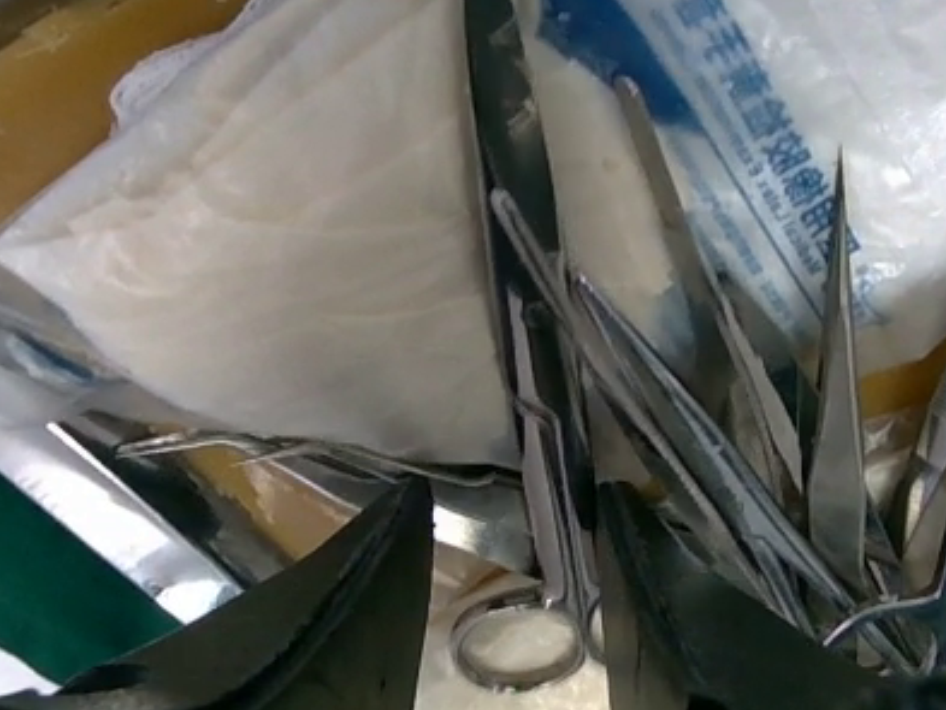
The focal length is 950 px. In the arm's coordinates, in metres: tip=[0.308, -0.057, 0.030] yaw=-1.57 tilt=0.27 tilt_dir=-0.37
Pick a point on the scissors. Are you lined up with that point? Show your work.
Scissors: pixel (540, 376)
Going straight down, the gripper lands at: (516, 497)
Offset right in the image ≈ 0.003 m
Offset up in the image ≈ 0.031 m
Image right, in the arm's axes = (cos(yaw), sin(yaw)) = (cos(-1.57), sin(-1.57)) = (0.001, -1.000)
Image up, in the arm's axes = (-sin(yaw), cos(yaw)) = (1.000, 0.001)
Move = offset right · image right + offset up · image up = 0.003 · (0.001, -1.000) + 0.031 · (1.000, 0.001) = (0.031, -0.003) m
New position = tip + move = (0.308, -0.057) + (0.031, -0.003) = (0.339, -0.060) m
Distance to move = √(0.031² + (-0.003)²) = 0.031 m
Lined up (within 0.02 m)? 0.031 ≥ 0.02, so no
